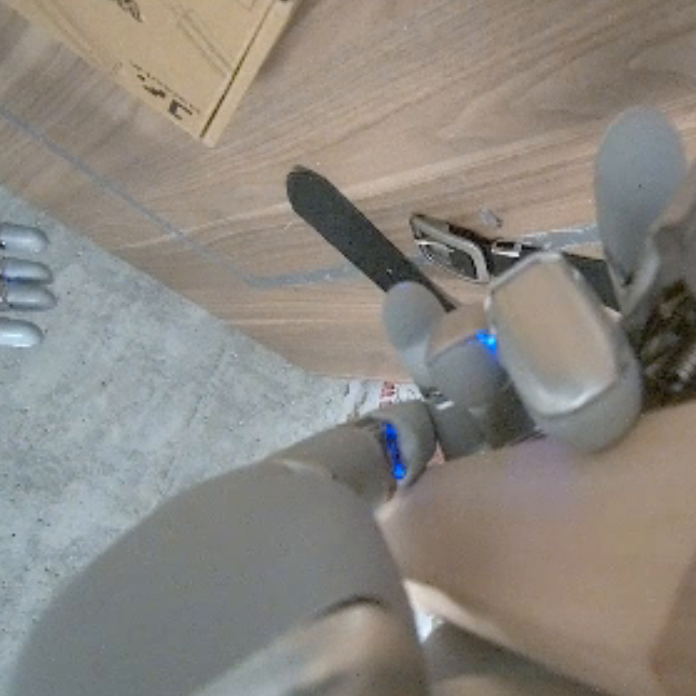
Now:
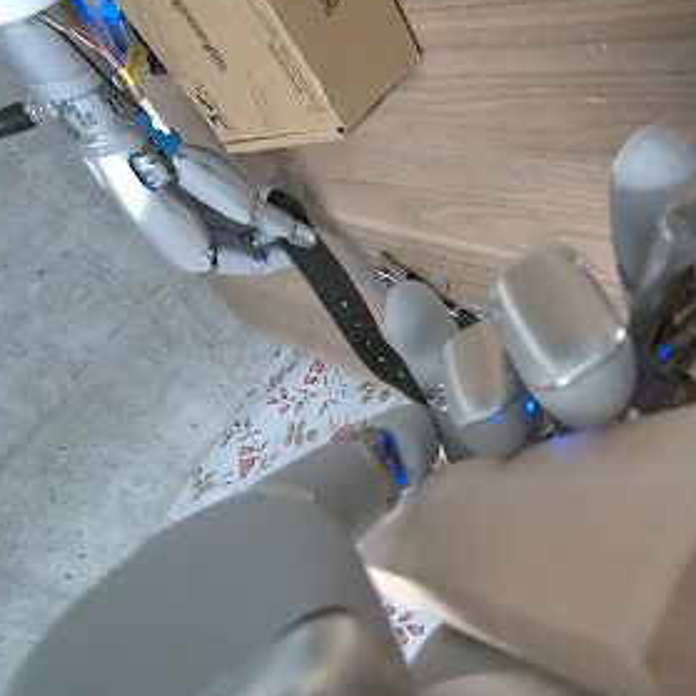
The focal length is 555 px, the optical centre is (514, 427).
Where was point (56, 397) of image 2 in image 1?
[154, 501]
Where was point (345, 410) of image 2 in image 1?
hidden
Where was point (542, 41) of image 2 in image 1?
out of view
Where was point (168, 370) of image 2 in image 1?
[249, 441]
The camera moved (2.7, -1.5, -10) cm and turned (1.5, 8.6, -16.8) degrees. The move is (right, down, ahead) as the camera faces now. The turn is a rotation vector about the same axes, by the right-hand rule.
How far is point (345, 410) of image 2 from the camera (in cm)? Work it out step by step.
In image 1: hidden, so can't triangulate
Depth ≈ 91.8 cm
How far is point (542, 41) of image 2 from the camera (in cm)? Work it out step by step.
In image 1: out of view, so can't triangulate
Depth ≈ 26.7 cm
